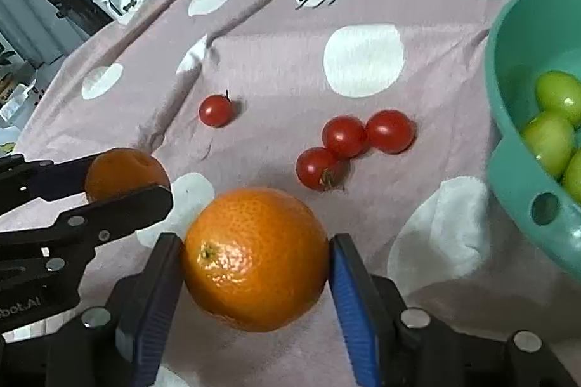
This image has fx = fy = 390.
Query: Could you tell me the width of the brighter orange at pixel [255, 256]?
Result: 43 millimetres
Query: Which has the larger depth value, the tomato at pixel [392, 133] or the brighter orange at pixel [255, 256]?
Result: The tomato
